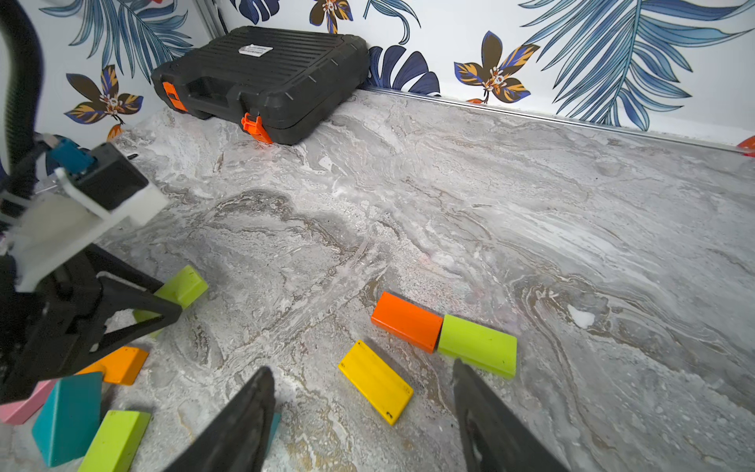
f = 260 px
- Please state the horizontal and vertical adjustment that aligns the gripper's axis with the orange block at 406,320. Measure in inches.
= 1.4 to the right, 3.5 down
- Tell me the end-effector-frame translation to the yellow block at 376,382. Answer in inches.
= 0.3 to the right, 4.4 down, 3.1 forward
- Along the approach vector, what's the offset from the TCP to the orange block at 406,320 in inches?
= 4.7
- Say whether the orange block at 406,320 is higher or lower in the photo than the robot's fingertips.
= higher
